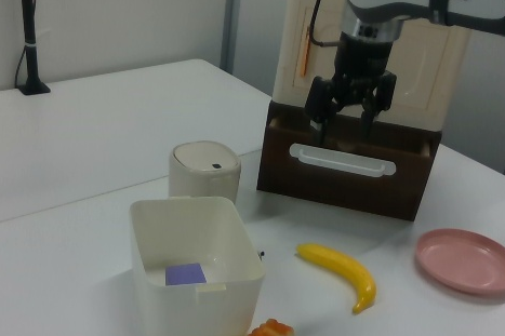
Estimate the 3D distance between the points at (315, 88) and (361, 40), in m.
0.09
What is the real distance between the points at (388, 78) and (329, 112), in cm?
11.3
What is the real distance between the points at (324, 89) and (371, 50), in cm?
8.2
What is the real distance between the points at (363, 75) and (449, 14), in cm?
24.3
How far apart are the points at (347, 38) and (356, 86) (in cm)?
7.3
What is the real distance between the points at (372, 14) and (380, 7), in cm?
1.8
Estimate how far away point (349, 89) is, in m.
0.97
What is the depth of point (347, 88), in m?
0.97
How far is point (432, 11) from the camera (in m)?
0.71
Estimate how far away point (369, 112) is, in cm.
103.3
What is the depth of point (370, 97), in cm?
99.2
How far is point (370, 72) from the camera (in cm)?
93.7
